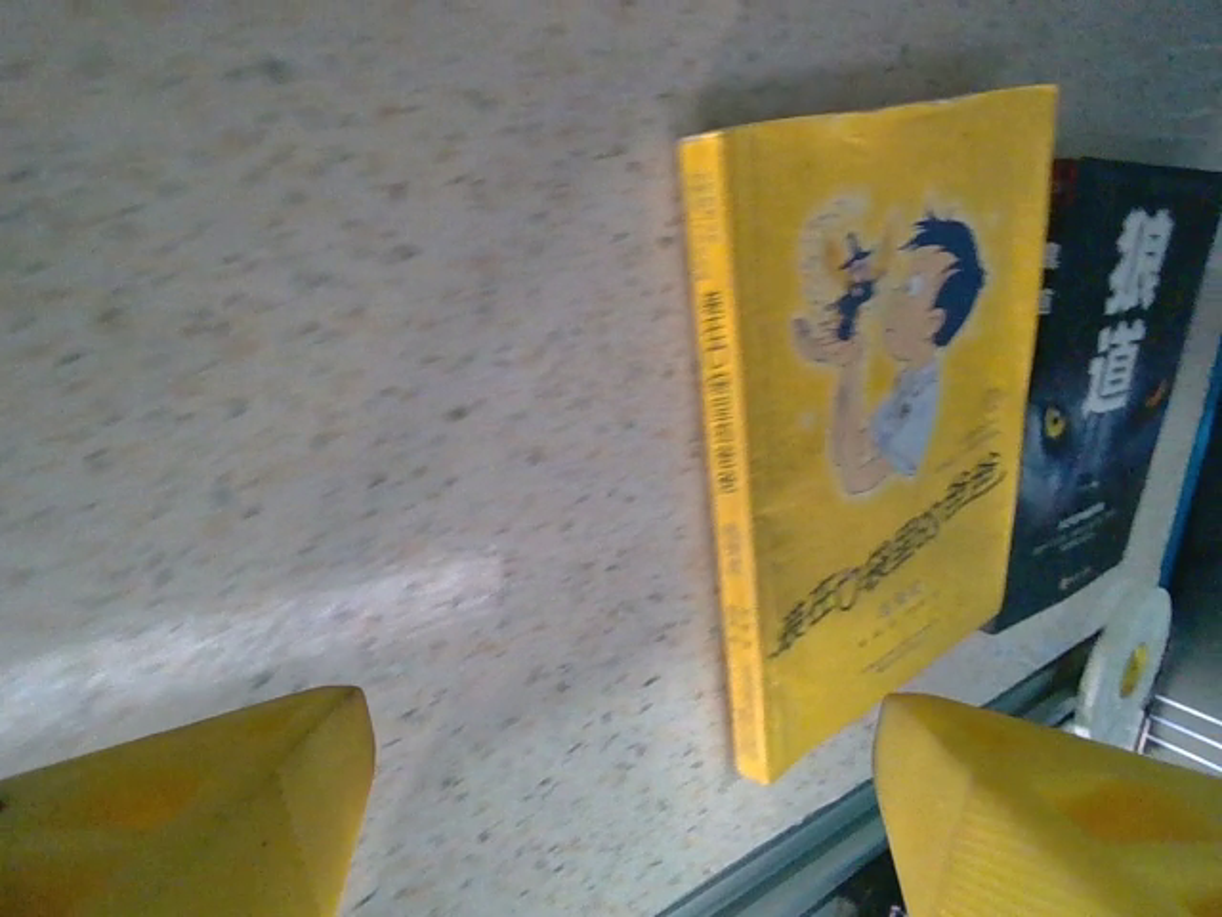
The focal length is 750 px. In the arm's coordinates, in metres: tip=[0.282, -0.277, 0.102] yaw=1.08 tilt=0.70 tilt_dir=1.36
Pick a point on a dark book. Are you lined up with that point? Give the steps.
Dark book: at (1131, 228)
Going straight down, the gripper lands at: (363, 524)
Offset right in the image: about 0.333 m
Offset up in the image: about 0.062 m
Image right, in the arm's axes = (cos(yaw), sin(yaw)) = (cos(1.08), sin(1.08)) = (0.471, 0.882)
Image up, in the arm's axes = (-sin(yaw), cos(yaw)) = (-0.882, 0.471)
Move = offset right * image right + offset up * image up = 0.333 * (0.471, 0.882) + 0.062 * (-0.882, 0.471) = (0.102, 0.323) m
Target = tip + move = (0.282, -0.277) + (0.102, 0.323) = (0.384, 0.046) m
Distance to move = sqrt(0.102^2 + 0.323^2) = 0.339 m
Lined up (within 0.02 m)? 0.339 >= 0.02, so no
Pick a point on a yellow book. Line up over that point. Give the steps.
Yellow book: at (867, 243)
Going straight down, the gripper lands at: (363, 524)
Offset right in the image: about 0.147 m
Offset up in the image: about 0.057 m
Image right, in the arm's axes = (cos(yaw), sin(yaw)) = (cos(1.08), sin(1.08)) = (0.471, 0.882)
Image up, in the arm's axes = (-sin(yaw), cos(yaw)) = (-0.882, 0.471)
Move = offset right * image right + offset up * image up = 0.147 * (0.471, 0.882) + 0.057 * (-0.882, 0.471) = (0.019, 0.157) m
Target = tip + move = (0.282, -0.277) + (0.019, 0.157) = (0.301, -0.120) m
Distance to move = sqrt(0.019^2 + 0.157^2) = 0.158 m
Already lined up (within 0.02 m)? 0.158 >= 0.02, so no
